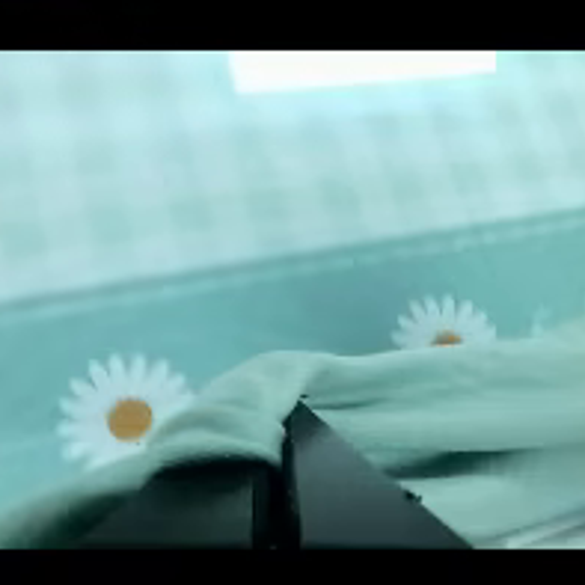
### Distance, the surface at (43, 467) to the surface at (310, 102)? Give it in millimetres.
460 millimeters.

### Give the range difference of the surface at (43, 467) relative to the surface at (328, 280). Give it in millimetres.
-127 millimeters.

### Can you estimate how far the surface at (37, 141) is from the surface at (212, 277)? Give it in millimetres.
214 millimeters.

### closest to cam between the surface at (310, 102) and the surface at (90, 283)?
The surface at (90, 283).

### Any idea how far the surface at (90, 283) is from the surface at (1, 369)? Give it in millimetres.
106 millimeters.

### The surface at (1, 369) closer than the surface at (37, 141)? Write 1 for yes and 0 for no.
1

